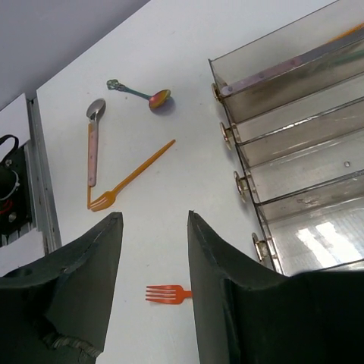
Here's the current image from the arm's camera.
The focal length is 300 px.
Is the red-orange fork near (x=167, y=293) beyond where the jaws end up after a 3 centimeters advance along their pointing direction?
yes

